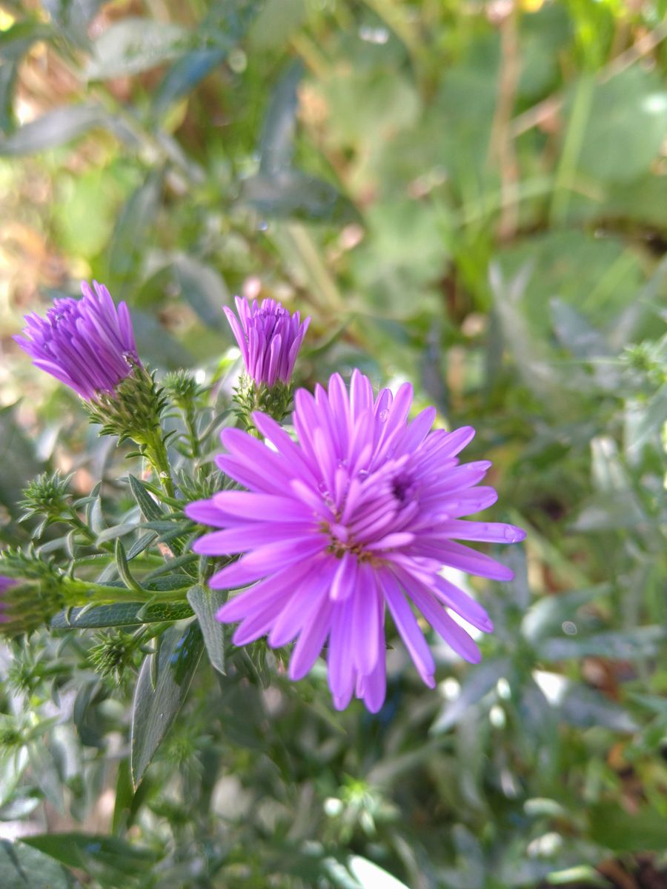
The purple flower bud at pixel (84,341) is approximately 0.014 metres in width.
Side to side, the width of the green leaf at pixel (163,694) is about 0.006 metres.
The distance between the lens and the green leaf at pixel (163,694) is 0.116 metres.
